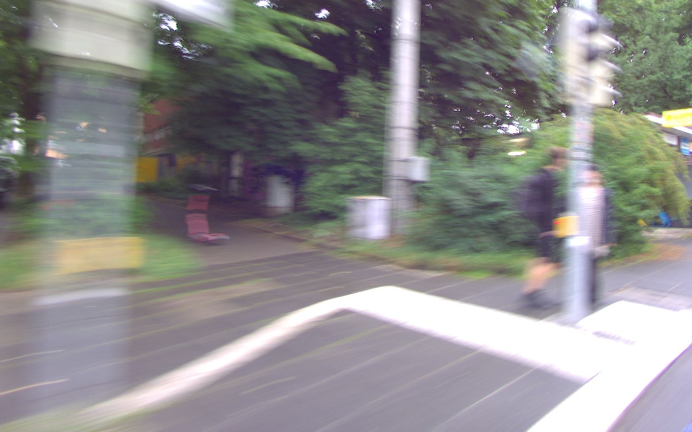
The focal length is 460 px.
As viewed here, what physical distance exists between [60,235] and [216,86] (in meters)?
7.16

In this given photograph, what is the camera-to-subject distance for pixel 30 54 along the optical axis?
276 inches

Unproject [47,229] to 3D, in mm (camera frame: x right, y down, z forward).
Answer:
(-4406, 184, 6800)

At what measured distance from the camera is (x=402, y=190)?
33.6 feet

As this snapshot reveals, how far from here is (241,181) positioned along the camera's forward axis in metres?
22.0

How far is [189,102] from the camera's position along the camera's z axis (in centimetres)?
1374

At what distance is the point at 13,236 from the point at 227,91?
644cm

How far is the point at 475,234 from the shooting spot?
7.81 m

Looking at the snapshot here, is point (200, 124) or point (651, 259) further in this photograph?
point (200, 124)

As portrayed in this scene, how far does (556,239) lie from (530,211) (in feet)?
1.36

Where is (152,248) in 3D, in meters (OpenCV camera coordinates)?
(-3.19, 0.52, 7.65)

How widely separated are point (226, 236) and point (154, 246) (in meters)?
3.13

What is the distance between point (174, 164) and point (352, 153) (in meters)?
26.4

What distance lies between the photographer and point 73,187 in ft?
28.1

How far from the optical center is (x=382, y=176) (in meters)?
11.4

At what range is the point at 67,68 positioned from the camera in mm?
7197

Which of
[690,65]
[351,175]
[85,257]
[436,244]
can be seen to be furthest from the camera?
[690,65]

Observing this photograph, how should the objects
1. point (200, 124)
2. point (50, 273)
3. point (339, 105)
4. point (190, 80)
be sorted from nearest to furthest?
1. point (50, 273)
2. point (190, 80)
3. point (200, 124)
4. point (339, 105)

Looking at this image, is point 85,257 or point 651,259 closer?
point 85,257

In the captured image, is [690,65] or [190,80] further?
[690,65]

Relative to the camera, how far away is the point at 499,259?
741 cm

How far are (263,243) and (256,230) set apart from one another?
222 cm

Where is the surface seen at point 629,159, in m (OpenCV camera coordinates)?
(5.52, -1.06, 9.00)
